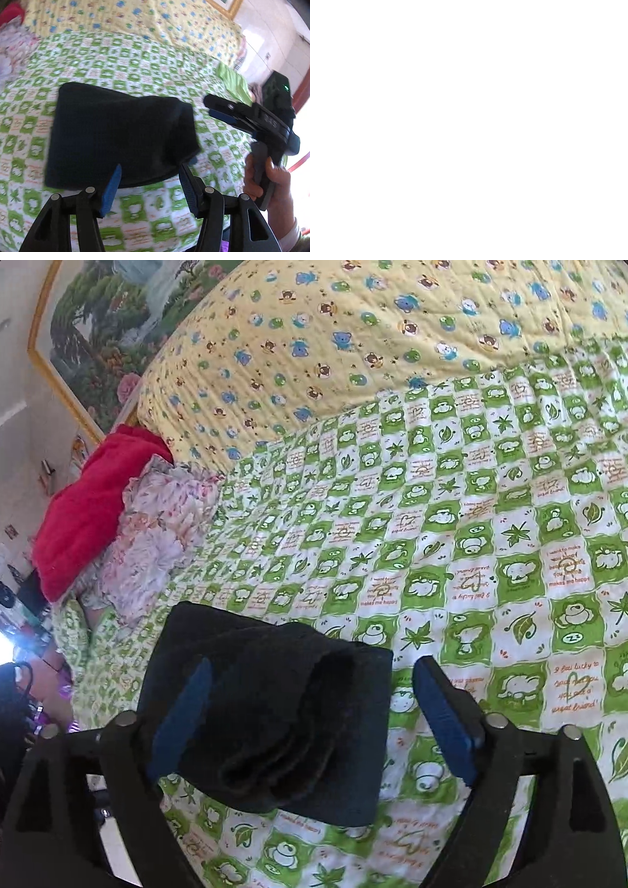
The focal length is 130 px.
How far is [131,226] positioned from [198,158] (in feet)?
0.616

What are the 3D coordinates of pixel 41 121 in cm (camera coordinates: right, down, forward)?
(-22.3, -1.3, 17.7)

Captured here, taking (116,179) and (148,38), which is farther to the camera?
(148,38)

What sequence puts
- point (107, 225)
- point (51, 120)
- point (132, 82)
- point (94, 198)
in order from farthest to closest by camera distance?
point (132, 82) > point (51, 120) > point (107, 225) > point (94, 198)

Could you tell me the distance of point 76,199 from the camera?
0.186 feet

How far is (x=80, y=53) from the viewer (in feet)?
1.140

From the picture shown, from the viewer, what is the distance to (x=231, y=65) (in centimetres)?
70.4

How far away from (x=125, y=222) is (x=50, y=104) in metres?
0.275

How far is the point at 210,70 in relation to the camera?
59.1cm

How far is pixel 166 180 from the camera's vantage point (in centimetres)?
20.6

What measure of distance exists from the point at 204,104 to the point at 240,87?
2.392 feet

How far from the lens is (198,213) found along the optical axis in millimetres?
59

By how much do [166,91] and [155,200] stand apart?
30.3 cm

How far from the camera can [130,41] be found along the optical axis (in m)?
0.417

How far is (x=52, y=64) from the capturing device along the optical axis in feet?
0.890

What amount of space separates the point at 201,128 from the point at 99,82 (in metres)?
0.292

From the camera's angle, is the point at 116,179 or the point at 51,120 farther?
the point at 51,120

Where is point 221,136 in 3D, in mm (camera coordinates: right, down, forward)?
(184, 28, 313)

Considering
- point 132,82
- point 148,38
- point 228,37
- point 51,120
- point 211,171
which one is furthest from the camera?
point 228,37

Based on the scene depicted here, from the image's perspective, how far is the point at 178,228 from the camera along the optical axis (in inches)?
6.08

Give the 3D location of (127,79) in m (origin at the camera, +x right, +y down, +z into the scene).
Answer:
(-0.078, -0.138, 0.349)

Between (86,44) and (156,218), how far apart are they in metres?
0.565

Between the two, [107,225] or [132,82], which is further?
[132,82]
